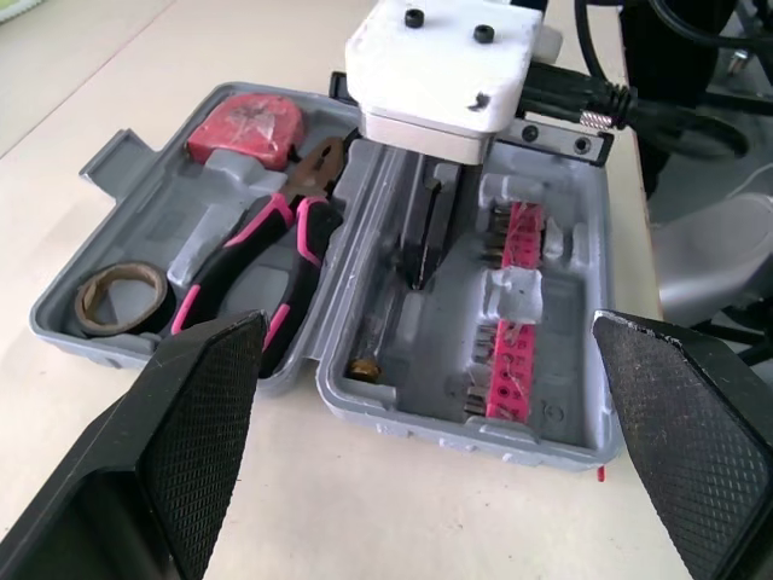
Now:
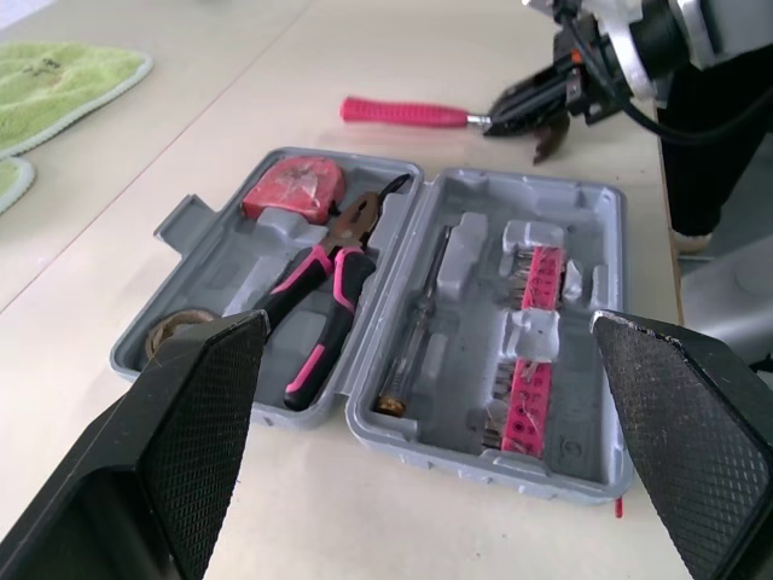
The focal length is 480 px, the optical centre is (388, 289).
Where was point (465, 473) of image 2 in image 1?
[448, 441]
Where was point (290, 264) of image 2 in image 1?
[245, 213]
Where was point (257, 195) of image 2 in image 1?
[205, 134]
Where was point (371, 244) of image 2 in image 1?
[337, 194]
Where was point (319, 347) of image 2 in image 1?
[284, 307]
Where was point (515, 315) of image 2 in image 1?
[494, 274]
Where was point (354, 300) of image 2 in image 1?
[320, 255]
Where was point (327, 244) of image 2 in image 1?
[288, 193]
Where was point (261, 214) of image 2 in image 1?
[209, 156]
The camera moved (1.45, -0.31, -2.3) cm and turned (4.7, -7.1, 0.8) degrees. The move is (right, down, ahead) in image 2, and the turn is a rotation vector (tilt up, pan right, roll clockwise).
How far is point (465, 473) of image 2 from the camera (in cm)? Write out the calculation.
In image 1: (448, 441)
Lens distortion: small
Without the rotation = (448, 441) rotated by (-4.7, 7.1, -0.8) degrees = (515, 489)
Disparity in x = 515 - 465 = 50 px
Pixels from centre = 515 - 388 = 127 px
Depth = (focal length * move right - pixels from centre * move ahead) / disparity = (480 * 1.45 - 127 * (-2.3)) / 50 = (696 - (-292.1)) / 50 = 988.1 / 50 = 19.8 cm
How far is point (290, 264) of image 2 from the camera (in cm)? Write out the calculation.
In image 1: (245, 213)
Lens distortion: small
Without the rotation = (245, 213) rotated by (-4.7, 7.1, -0.8) degrees = (308, 256)
Disparity in x = 308 - 290 = 18 px
Pixels from centre = 308 - 388 = -80 px
Depth = (focal length * move right - pixels from centre * move ahead) / disparity = (480 * 1.45 - (-80) * (-2.3)) / 18 = (696 - 184) / 18 = 512 / 18 = 28.4 cm
